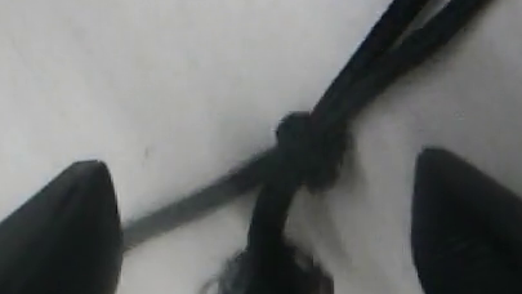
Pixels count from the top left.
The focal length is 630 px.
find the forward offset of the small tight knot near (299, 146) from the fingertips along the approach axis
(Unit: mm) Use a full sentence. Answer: The approach-axis offset between the TCP and the small tight knot near (299, 146) is 43mm.
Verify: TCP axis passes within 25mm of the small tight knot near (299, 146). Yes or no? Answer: yes
